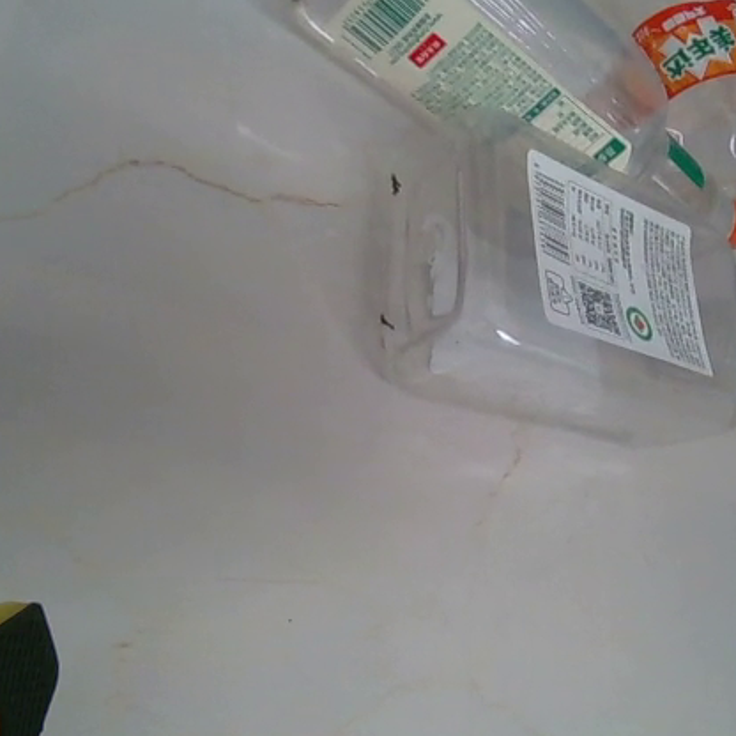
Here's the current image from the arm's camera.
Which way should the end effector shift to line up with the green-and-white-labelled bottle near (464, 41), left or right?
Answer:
right
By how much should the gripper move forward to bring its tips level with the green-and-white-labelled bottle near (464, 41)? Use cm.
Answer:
about 17.1 cm
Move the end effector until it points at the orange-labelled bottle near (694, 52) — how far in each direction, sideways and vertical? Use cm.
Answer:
13.9 cm right, 7.0 cm up
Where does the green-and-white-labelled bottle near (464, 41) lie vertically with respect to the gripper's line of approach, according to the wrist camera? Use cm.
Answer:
7.3 cm up
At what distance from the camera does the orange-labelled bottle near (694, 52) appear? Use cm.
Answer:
about 31.8 cm
